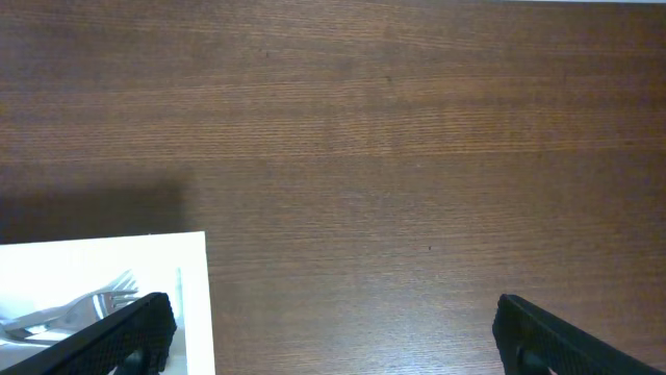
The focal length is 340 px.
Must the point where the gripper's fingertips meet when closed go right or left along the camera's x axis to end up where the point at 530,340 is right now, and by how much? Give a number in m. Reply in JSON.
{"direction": "right", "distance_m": 0.047}

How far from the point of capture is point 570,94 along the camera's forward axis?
32.8cm

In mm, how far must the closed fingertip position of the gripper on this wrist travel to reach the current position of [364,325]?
220

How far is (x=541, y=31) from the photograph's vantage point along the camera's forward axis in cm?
32.9

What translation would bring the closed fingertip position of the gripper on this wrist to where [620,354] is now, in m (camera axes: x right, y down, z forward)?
(0.054, -0.004, -0.033)

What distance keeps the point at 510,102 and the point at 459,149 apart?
0.070m

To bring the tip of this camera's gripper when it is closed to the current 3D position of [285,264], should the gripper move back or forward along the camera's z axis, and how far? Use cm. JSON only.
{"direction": "forward", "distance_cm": 19.7}

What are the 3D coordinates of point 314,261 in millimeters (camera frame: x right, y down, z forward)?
(-13, 66, 294)

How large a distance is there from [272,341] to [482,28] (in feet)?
1.138

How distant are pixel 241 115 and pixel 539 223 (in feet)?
0.959

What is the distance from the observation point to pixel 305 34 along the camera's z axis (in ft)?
1.004

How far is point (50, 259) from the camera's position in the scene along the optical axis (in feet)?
0.748

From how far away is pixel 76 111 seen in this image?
28.3cm

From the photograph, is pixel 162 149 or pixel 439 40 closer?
pixel 162 149

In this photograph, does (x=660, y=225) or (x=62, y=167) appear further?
(x=660, y=225)

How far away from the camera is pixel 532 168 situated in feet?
1.047

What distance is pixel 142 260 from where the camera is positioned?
0.234 m

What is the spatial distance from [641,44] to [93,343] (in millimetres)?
486

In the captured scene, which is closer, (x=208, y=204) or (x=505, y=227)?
(x=208, y=204)

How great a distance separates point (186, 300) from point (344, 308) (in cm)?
13.0

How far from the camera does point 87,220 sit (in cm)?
27.8

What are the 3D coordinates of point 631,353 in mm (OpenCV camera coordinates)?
(284, 158, 316)

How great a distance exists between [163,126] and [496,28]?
32.3cm

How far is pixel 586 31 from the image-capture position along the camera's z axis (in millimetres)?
334

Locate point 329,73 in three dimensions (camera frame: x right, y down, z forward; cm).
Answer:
(-0.1, -10.2, 30.6)
